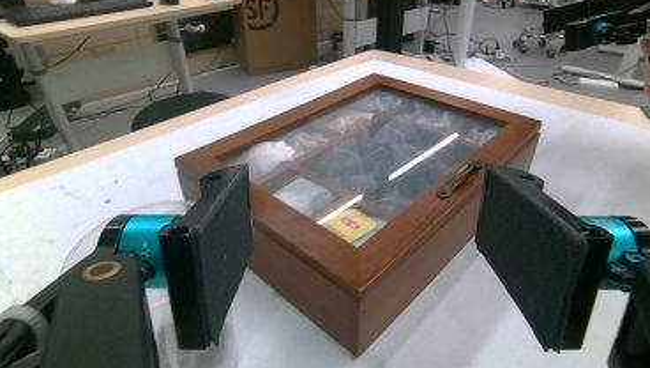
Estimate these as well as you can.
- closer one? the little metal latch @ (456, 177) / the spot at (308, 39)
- The little metal latch @ (456, 177).
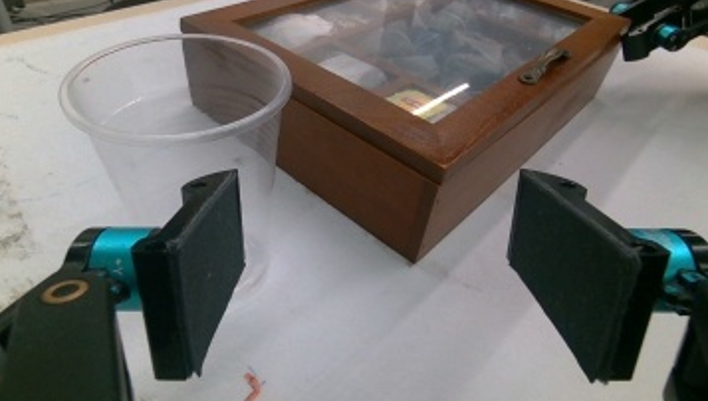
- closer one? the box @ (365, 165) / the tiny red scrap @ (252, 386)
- The tiny red scrap.
